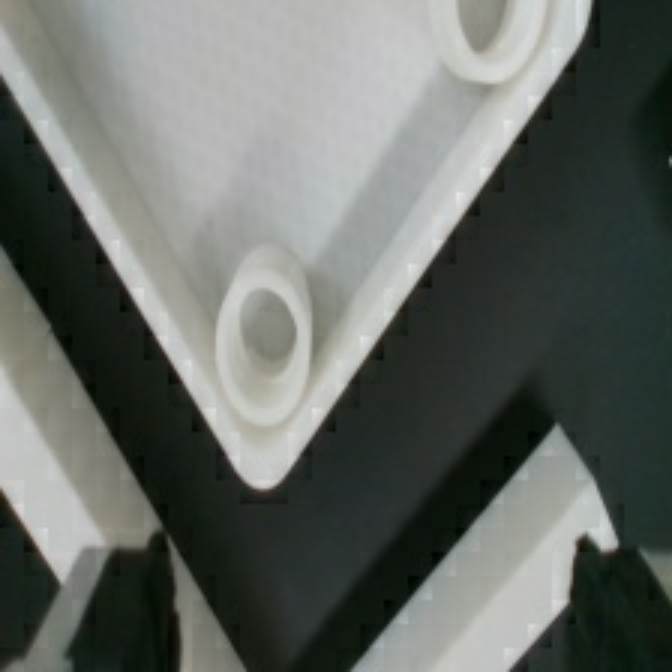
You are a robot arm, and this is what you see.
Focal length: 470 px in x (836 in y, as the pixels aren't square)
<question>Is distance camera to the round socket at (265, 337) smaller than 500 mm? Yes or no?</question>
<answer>Yes</answer>
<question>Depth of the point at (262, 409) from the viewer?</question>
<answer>Approximately 169 mm</answer>
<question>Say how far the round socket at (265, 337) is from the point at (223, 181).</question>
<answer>Approximately 38 mm</answer>
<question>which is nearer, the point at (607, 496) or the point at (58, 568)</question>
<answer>The point at (58, 568)</answer>
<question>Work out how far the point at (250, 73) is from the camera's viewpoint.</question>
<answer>Approximately 176 mm</answer>
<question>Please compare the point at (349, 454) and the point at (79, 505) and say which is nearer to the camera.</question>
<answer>The point at (79, 505)</answer>
